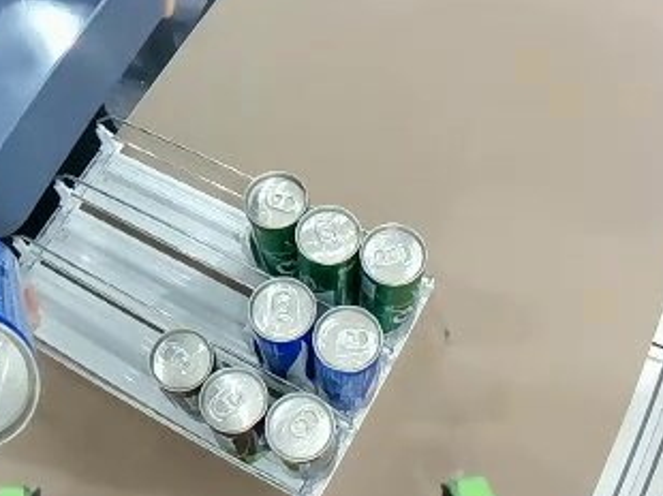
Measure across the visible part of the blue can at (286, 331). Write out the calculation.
Real span ~ 4.3 cm
Edge pixels: (253, 331), (311, 331)
Span in the image = 311 - 253 = 58 px
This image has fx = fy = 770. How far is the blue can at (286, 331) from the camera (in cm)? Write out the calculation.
Distance = focal length * real span / span in the image = 770 * 4.3 / 58 = 57.1 cm
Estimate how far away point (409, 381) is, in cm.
68.4
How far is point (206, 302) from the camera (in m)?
0.731
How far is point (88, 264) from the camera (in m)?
0.762
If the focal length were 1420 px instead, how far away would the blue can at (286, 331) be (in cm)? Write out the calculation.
Distance = focal length * real span / span in the image = 1420 * 4.3 / 58 = 105.3 cm
